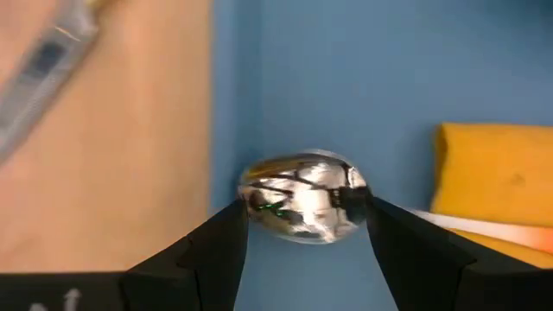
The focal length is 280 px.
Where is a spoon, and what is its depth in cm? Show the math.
Location: (302, 196)
Edges: (238, 196), (364, 196)
Apparent size = 364 − 238 = 126 px
Physical size ≈ 5.3 cm
Distance from the camera = focal length × physical size / apparent size = 280 × 5.3 / 126 = 11.8 cm
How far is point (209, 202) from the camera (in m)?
0.136
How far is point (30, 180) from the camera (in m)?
0.127
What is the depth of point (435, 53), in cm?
15.0
